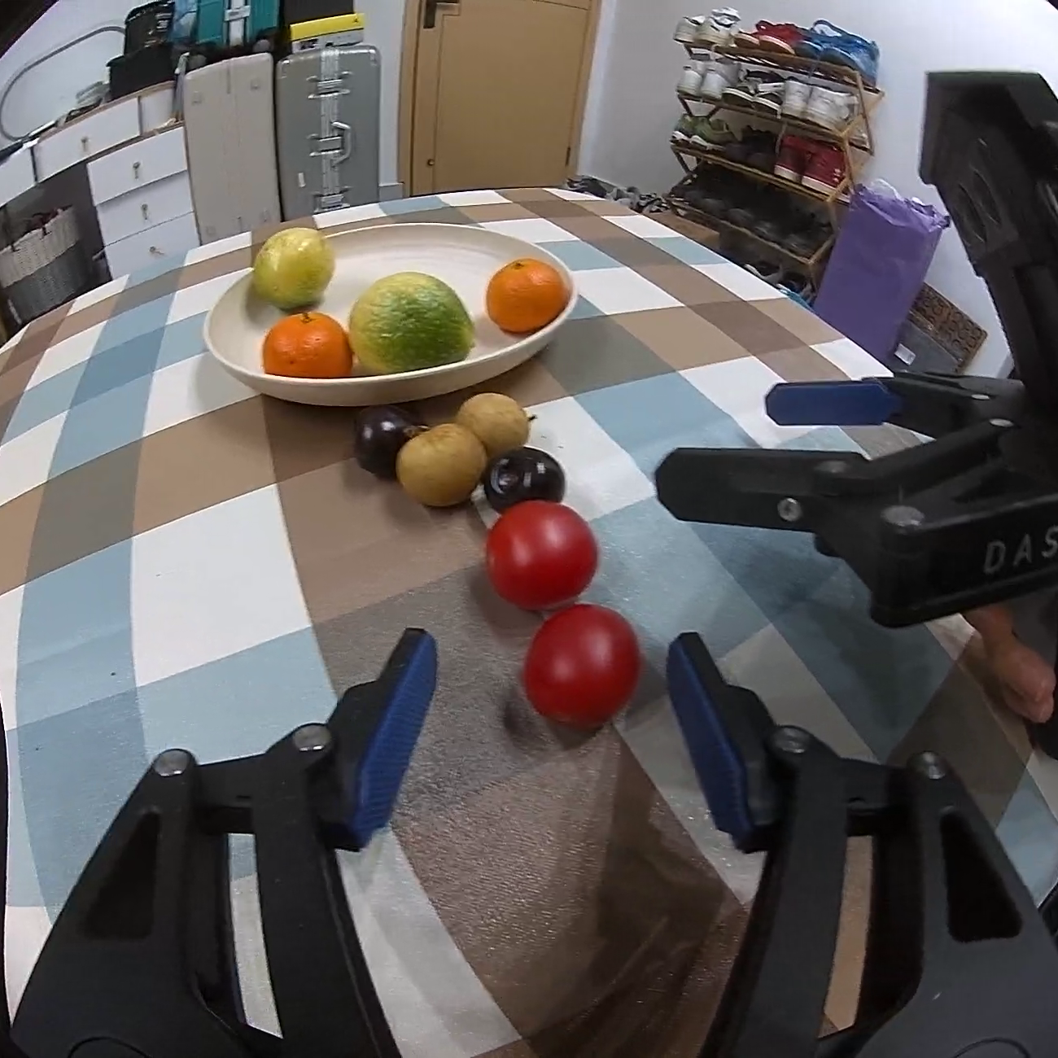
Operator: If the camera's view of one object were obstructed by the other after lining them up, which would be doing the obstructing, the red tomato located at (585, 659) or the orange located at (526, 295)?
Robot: the red tomato
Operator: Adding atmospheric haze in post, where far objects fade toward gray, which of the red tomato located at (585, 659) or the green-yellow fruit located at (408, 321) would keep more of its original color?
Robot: the red tomato
